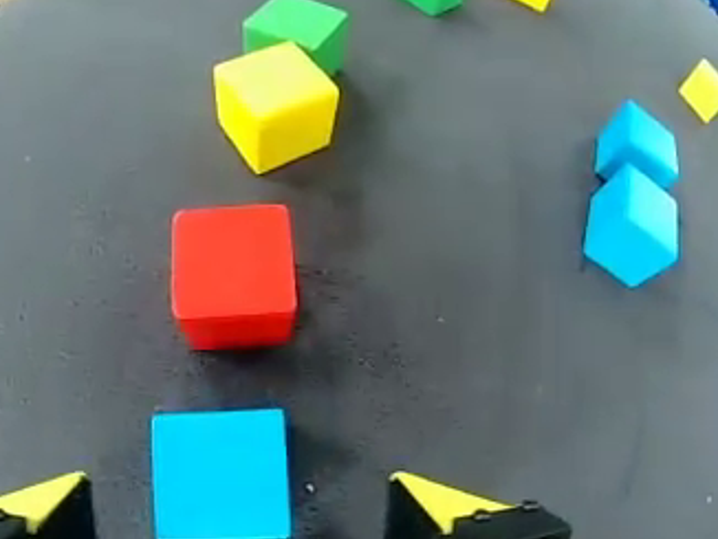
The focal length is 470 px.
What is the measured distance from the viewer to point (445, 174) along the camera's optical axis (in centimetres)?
17.3

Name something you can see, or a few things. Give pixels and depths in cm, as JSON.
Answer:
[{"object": "blue cube", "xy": [223, 476], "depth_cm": 8.9}]

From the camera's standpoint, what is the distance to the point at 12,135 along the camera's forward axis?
0.15 metres

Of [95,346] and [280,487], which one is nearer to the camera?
[280,487]

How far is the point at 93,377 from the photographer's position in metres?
0.12

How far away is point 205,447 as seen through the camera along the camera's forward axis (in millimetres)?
91

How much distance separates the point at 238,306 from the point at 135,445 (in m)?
0.05

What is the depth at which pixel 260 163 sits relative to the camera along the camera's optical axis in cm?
15.2

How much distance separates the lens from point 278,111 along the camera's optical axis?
13.4 centimetres

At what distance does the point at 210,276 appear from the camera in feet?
0.35

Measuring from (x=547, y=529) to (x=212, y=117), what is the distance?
0.545ft

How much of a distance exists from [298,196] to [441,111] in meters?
0.08

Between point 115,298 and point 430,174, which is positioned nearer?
point 115,298

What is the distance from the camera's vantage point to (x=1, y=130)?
0.15 metres

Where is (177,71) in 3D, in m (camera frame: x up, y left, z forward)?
(0.086, 0.072, 0.173)

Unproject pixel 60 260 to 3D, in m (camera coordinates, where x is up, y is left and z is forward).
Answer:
(0.005, 0.097, 0.130)

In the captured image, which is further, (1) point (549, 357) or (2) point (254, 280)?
(1) point (549, 357)

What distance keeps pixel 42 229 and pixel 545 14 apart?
301mm
